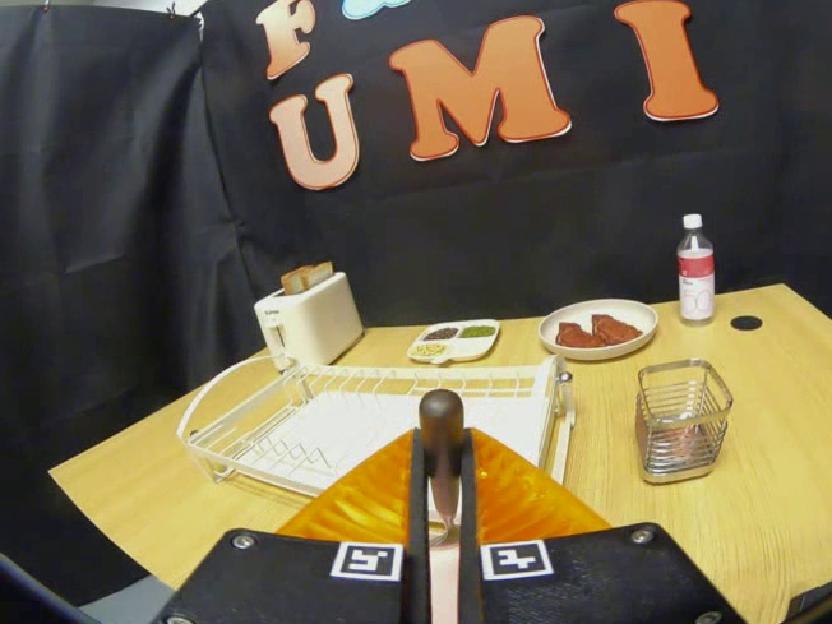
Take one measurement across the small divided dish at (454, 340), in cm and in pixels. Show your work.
Actual size ~ 16.4 cm
Edge pixels: (409, 347), (499, 337)
Size in pixels = sqrt((499 - 409)**2 + (347 - 337)**2) = 91 px
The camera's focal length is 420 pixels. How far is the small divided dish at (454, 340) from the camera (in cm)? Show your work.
Distance = focal length * actual size / size in pixels = 420 * 16.4 / 91 = 75.7 cm
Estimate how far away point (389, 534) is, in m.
0.08
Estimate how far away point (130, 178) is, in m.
0.88
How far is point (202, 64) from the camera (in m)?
1.06
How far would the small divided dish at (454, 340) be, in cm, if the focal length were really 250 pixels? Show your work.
Distance = focal length * actual size / size in pixels = 250 * 16.4 / 91 = 45.1 cm
